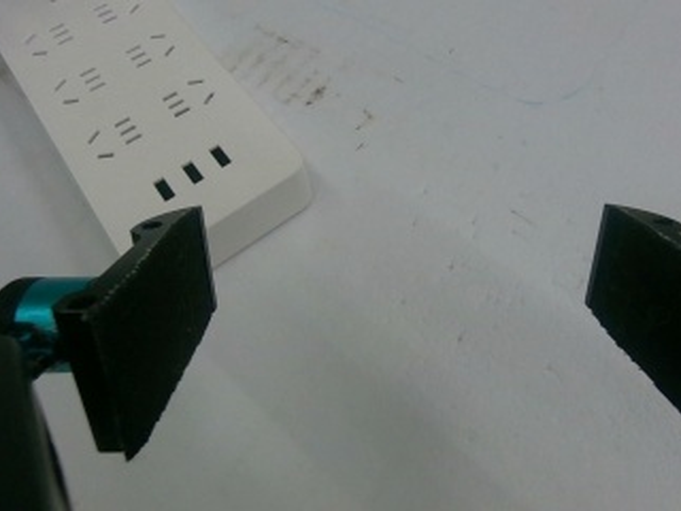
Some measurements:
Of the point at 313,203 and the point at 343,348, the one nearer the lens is the point at 343,348.
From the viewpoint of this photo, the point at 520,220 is 21.6 cm away.
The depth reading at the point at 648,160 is 22.6 cm.
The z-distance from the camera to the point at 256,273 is 21.4 cm.
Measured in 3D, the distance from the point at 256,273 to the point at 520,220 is 12.6 cm.
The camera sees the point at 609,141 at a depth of 23.3 cm.
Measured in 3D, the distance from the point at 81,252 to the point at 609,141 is 26.9 cm.
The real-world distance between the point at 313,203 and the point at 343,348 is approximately 7.4 cm.
